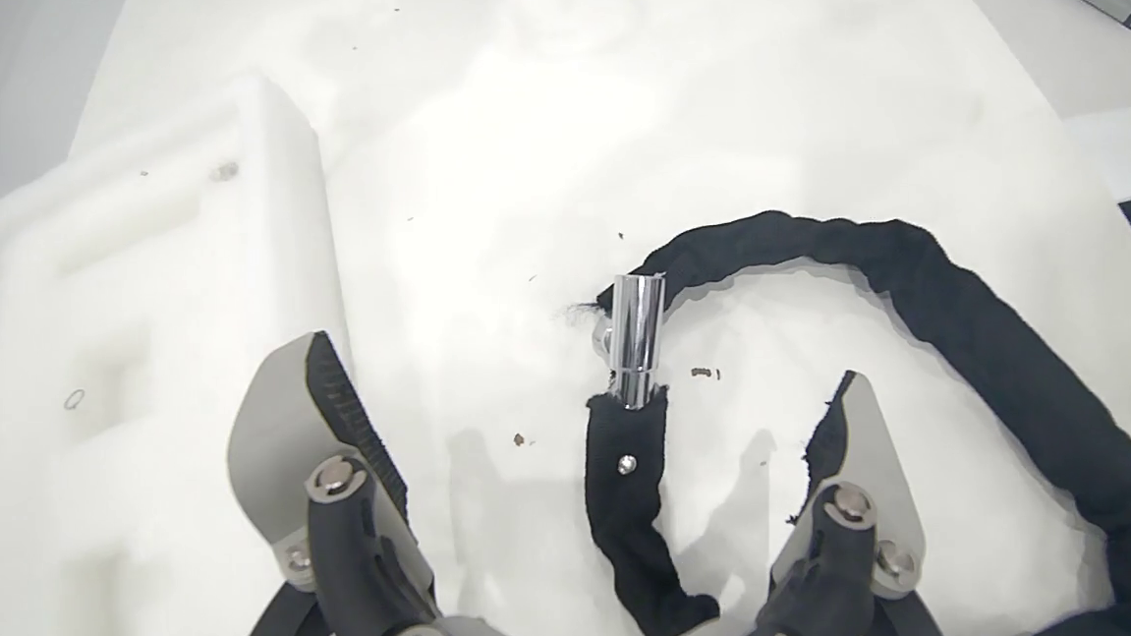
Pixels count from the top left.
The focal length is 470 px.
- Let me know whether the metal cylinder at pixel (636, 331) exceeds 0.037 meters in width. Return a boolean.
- false
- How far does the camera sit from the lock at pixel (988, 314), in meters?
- around 0.167 meters
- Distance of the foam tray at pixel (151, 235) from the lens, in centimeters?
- around 22.6 centimeters
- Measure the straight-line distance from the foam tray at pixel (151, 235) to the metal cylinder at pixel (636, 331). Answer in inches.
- around 10.0 inches
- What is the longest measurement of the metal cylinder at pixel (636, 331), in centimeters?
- around 4.8 centimeters
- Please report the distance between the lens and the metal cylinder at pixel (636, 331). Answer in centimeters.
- around 16.8 centimeters
